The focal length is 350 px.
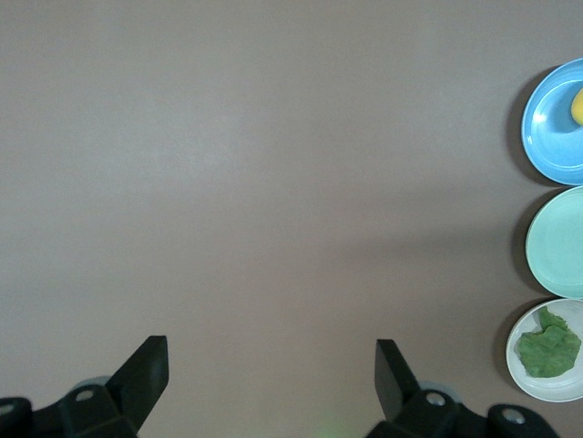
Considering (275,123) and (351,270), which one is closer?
(275,123)

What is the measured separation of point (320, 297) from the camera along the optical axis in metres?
0.64

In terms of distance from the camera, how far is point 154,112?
1.933 feet

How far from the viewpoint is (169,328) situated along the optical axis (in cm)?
65.3

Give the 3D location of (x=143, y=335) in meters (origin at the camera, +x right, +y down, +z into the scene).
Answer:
(-0.282, 0.210, 0.656)

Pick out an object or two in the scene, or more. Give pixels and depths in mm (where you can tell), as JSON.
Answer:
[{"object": "lettuce", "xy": [549, 349], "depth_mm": 630}, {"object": "blue plate", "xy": [547, 146], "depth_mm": 579}, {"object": "beige plate", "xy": [537, 387], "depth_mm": 649}, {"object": "lemon", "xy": [577, 108]}]

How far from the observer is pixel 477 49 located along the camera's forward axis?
56.5cm

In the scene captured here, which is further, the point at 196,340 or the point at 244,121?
the point at 196,340

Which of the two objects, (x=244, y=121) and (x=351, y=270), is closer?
(x=244, y=121)

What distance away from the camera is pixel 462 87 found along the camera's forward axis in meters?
0.57

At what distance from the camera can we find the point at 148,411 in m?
0.13

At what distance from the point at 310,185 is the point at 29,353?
0.62 m

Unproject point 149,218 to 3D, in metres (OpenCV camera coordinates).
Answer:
(-0.254, -0.008, 0.619)

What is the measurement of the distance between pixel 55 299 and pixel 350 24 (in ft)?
2.33

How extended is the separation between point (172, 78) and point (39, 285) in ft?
1.47

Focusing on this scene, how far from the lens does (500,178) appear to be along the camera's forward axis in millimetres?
597

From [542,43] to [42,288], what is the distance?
0.96 m

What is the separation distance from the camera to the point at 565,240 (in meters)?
0.61
